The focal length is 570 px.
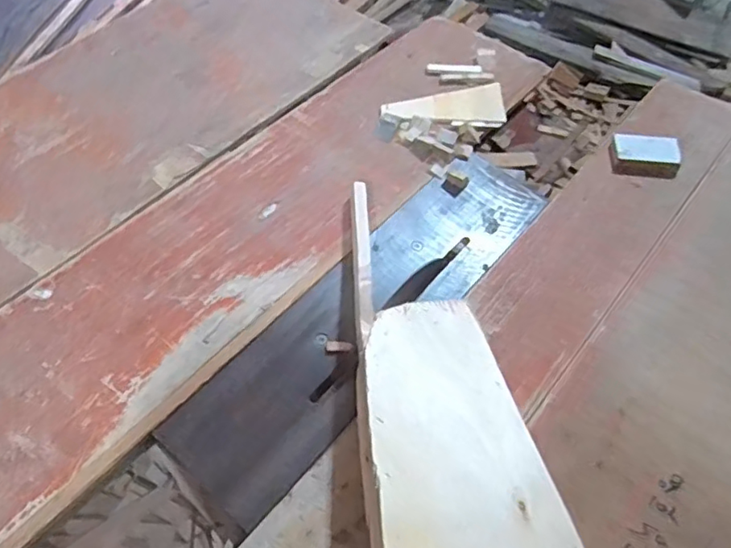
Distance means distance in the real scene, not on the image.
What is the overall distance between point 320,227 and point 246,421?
28.4 centimetres

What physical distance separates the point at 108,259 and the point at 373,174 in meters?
0.386

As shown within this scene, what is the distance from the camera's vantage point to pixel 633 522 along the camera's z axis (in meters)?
0.579

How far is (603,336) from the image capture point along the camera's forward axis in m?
0.708

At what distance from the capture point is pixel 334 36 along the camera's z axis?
1.076 metres

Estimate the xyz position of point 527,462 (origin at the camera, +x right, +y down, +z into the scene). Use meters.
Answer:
(0.157, 0.183, 0.557)

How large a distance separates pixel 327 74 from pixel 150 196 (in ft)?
1.286

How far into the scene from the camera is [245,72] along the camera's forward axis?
983mm

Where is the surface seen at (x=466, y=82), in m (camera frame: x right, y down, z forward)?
(0.174, -0.329, 0.988)

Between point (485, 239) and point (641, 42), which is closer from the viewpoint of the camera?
point (485, 239)

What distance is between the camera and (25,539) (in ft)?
1.809

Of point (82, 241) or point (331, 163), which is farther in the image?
point (331, 163)

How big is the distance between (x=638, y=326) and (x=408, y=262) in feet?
0.989

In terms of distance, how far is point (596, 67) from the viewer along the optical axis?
7.612 ft

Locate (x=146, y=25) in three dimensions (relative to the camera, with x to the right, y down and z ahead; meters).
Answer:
(-0.405, -0.459, 1.060)

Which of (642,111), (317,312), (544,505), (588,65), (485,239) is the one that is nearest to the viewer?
(544,505)

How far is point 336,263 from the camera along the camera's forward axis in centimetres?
75.9

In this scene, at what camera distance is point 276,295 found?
0.723m

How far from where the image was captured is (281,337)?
692 mm

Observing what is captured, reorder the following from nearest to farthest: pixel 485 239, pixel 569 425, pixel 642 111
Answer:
pixel 569 425, pixel 485 239, pixel 642 111

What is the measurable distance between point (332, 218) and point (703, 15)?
233.1cm

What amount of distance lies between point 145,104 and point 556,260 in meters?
0.678

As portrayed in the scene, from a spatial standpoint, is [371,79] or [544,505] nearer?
[544,505]
